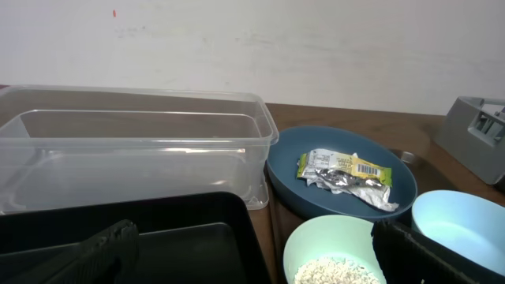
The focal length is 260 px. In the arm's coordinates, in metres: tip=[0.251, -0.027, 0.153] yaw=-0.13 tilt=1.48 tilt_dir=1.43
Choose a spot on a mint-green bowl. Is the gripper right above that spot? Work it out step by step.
Mint-green bowl: at (332, 236)
Going straight down, the gripper lands: below the picture
Gap right in the picture ≈ 0.100 m
Gap up in the picture ≈ 0.112 m
Picture right, in the arm's axes = (cos(yaw), sin(yaw)) = (cos(-0.13), sin(-0.13)) = (0.992, -0.130)
Picture up, in the arm's axes = (-sin(yaw), cos(yaw)) = (0.130, 0.992)
Move = gap right × picture right + gap up × picture up = 0.100 × (0.992, -0.130) + 0.112 × (0.130, 0.992) = (0.114, 0.098) m
Target = tip + move = (0.251, -0.027) + (0.114, 0.098) = (0.365, 0.071) m
Distance to move = √(0.114² + 0.098²) = 0.150 m
Lined up (within 0.02 m)? 0.150 ≥ 0.02, so no
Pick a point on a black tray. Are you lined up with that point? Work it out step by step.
Black tray: at (199, 245)
Going straight down, the gripper lands: below the picture
Gap right in the picture ≈ -0.036 m
Gap up in the picture ≈ 0.110 m
Picture right, in the arm's axes = (cos(yaw), sin(yaw)) = (cos(-0.13), sin(-0.13)) = (0.992, -0.130)
Picture up, in the arm's axes = (-sin(yaw), cos(yaw)) = (0.130, 0.992)
Move = gap right × picture right + gap up × picture up = -0.036 × (0.992, -0.130) + 0.110 × (0.130, 0.992) = (-0.021, 0.114) m
Target = tip + move = (0.251, -0.027) + (-0.021, 0.114) = (0.230, 0.087) m
Distance to move = √((-0.021)² + 0.114²) = 0.116 m
Lined up (within 0.02 m)? 0.116 ≥ 0.02, so no
